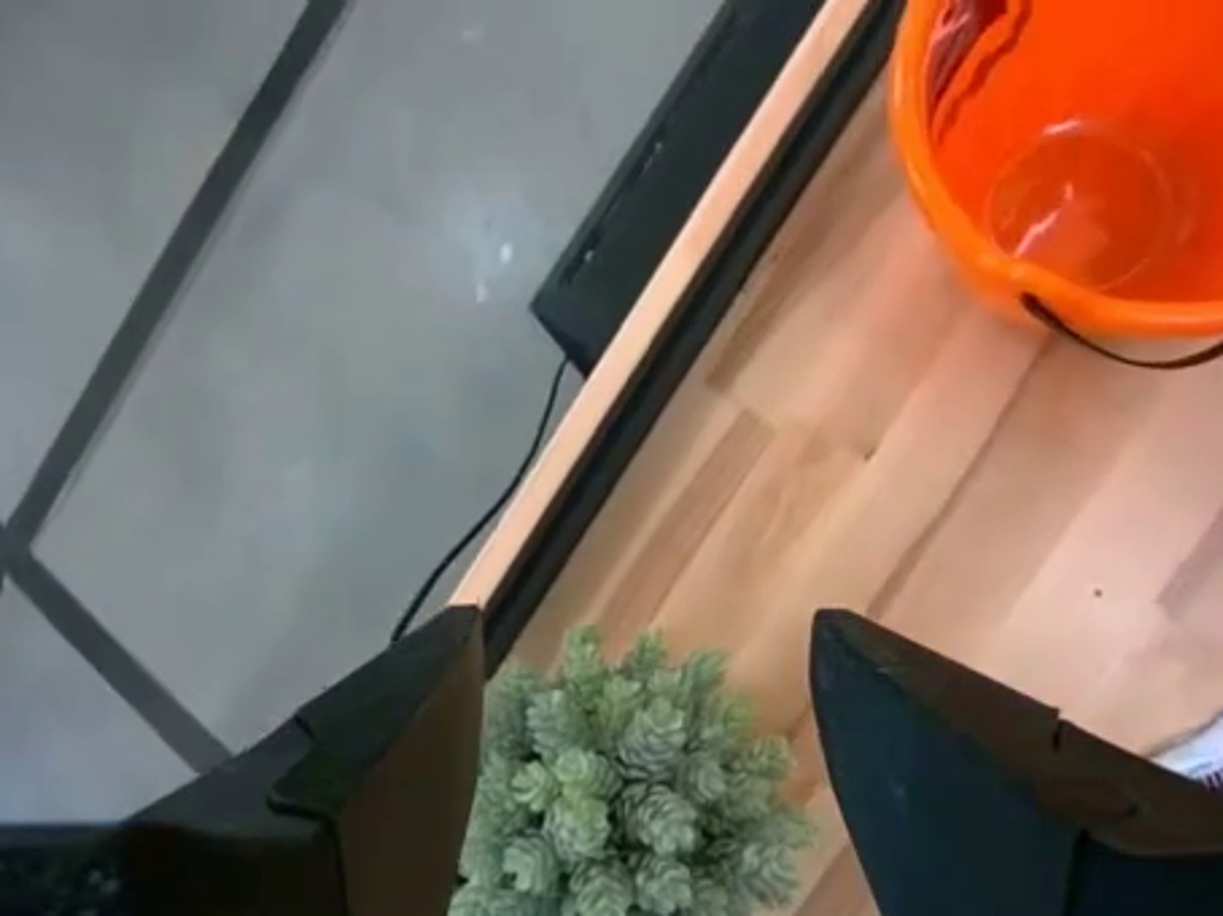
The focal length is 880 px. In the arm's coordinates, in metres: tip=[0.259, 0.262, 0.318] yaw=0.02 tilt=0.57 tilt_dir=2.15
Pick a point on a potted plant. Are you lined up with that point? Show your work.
Potted plant: at (637, 833)
Where the gripper would land: (814, 612)
Gap right in the image ≈ -0.052 m
Gap up in the image ≈ -0.072 m
Image right, in the arm's axes = (cos(yaw), sin(yaw)) = (cos(0.02), sin(0.02)) = (1.000, 0.020)
Image up, in the arm's axes = (-sin(yaw), cos(yaw)) = (-0.020, 1.000)
Move = gap right · image right + gap up · image up = -0.052 · (1.000, 0.020) + (-0.072) · (-0.020, 1.000) = (-0.051, -0.073) m
Goal = tip + move = (0.259, 0.262) + (-0.051, -0.073) = (0.208, 0.189) m
Distance to move = √((-0.051)² + (-0.073)²) = 0.089 m
Lined up (within 0.02 m)? 0.089 ≥ 0.02, so no
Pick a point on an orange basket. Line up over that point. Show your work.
Orange basket: at (1165, 146)
Where the gripper would land: (814, 612)
Gap right in the image ≈ 0.155 m
Gap up in the image ≈ 0.197 m
Image right, in the arm's axes = (cos(yaw), sin(yaw)) = (cos(0.02), sin(0.02)) = (1.000, 0.020)
Image up, in the arm's axes = (-sin(yaw), cos(yaw)) = (-0.020, 1.000)
Move = gap right · image right + gap up · image up = 0.155 · (1.000, 0.020) + 0.197 · (-0.020, 1.000) = (0.151, 0.200) m
Goal = tip + move = (0.259, 0.262) + (0.151, 0.200) = (0.410, 0.462) m
Distance to move = √(0.151² + 0.200²) = 0.251 m
Already lined up (within 0.02 m)? 0.251 ≥ 0.02, so no
